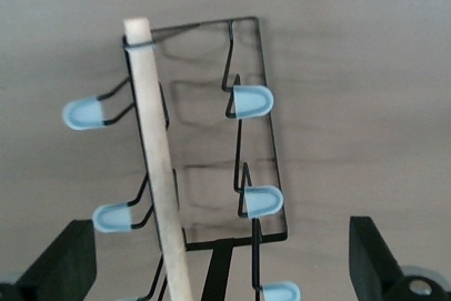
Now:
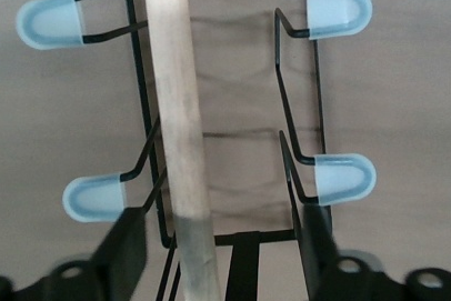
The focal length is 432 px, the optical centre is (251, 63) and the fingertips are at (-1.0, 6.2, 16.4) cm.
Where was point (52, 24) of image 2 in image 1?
[85, 115]
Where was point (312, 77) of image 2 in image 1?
[267, 121]
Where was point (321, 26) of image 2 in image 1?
[243, 110]
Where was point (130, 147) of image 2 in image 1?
[134, 176]
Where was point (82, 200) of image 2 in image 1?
[105, 219]
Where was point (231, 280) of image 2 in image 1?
[209, 276]
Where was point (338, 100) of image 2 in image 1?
[287, 138]
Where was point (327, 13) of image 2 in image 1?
[246, 103]
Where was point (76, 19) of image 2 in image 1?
[99, 111]
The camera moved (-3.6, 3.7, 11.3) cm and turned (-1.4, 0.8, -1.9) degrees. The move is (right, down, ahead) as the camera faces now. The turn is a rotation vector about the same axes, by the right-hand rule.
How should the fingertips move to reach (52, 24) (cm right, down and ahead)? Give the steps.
In image 1: (85, 115)
Lens distortion: small
Corrected for the turn = (85, 115) rotated by (1.4, -0.8, 1.9) degrees = (77, 99)
Disparity in y = 99 - 24 = 75 px
Pixels from centre = 99 - 63 = 36 px
Depth = (focal length · move down - pixels from centre · move ahead) / disparity = (432 · 3.7 - 36 · 11.3) / 75 = (1598.4 - 406.8) / 75 = 1191.6 / 75 = 15.9 cm
Right of the camera = (x - centre x) · depth / focal length = (52 - 251) · 15.9 / 432 = -7.3 cm
Down from the camera = (y - centre y) · depth / focal length = (24 - 63) · 15.9 / 432 = -1.4 cm
From the fingertips = (right, down, depth) - fingertips = (-7.3, -1.4, 15.9) - (-1.0, 6.2, 16.4) = (-6.3, -7.6, -0.5) cm
If I closed now, would that point be between the fingertips? no
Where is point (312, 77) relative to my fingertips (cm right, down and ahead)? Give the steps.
In image 1: (267, 121)
Lens distortion: small
Corrected for the turn = (267, 121) rotated by (1.4, -0.8, 1.9) degrees = (259, 111)
Disparity in x = 259 - 312 = -53 px
Pixels from centre = 259 - 251 = 8 px
Depth = (focal length · move right - pixels from centre · move ahead) / disparity = (432 · (-3.6) - 8 · 11.3) / (-53) = (-1555.2 - 90.4) / (-53) = -1645.6 / (-53) = 31.0 cm
Right of the camera = (x - centre x) · depth / focal length = (312 - 251) · 31.0 / 432 = 4.4 cm
Down from the camera = (y - centre y) · depth / focal length = (77 - 63) · 31.0 / 432 = 1.0 cm
From the fingertips = (right, down, depth) - fingertips = (4.4, 1.0, 31.0) - (-1.0, 6.2, 16.4) = (5.4, -5.2, 14.6) cm
If I closed now, would that point be between the fingertips? no
